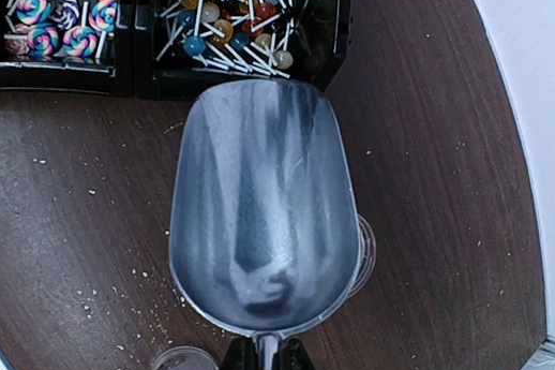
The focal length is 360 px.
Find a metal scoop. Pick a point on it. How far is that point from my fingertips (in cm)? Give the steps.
Where the fingertips would meet: pixel (267, 353), depth ~ 9.2 cm
Metal scoop: pixel (267, 252), depth ~ 11.2 cm
Ahead = object depth - fingertip depth = 11.2 - 9.2 = 2.0 cm
Right of the fingertips ~ 0.0 cm
Down from the fingertips ~ -2.5 cm
Distance = sqrt(ahead**2 + right**2 + down**2) = sqrt(2.0**2 + 0.0**2 + (-2.5)**2) = 3.2 cm
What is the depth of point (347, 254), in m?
0.105
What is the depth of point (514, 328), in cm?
45.6
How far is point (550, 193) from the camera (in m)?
0.458
